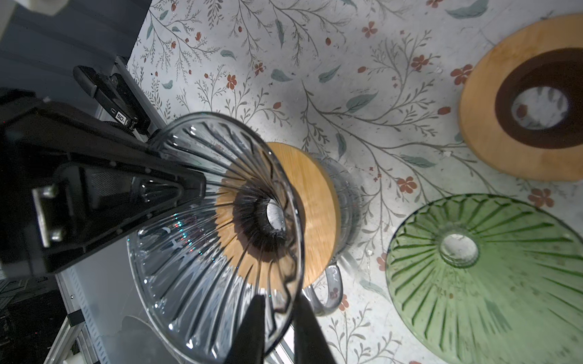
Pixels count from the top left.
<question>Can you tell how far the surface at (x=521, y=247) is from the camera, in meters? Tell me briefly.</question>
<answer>The depth of the surface at (x=521, y=247) is 0.151m.</answer>
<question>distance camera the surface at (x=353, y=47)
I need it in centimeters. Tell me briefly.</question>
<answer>From where the picture was taken, the surface at (x=353, y=47) is about 23.6cm away.</answer>
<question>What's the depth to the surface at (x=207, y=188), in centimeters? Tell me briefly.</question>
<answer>The camera sees the surface at (x=207, y=188) at a depth of 13.9cm.</answer>
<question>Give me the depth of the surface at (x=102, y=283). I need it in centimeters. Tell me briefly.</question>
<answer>Relative to the camera, the surface at (x=102, y=283) sits at a depth of 48.2cm.</answer>
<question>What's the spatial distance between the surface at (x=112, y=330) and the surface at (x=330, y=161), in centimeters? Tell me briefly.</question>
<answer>The real-world distance between the surface at (x=112, y=330) and the surface at (x=330, y=161) is approximately 56.5cm.</answer>
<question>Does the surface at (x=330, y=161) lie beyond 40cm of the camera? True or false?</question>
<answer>false</answer>
